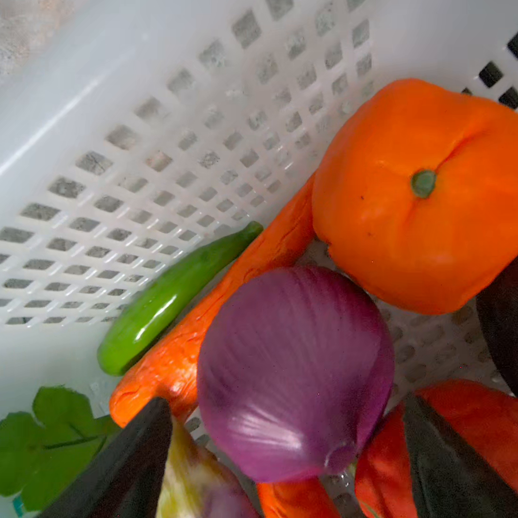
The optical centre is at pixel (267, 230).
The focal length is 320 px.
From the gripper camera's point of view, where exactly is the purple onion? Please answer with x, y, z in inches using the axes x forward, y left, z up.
3.7, -0.1, -1.5
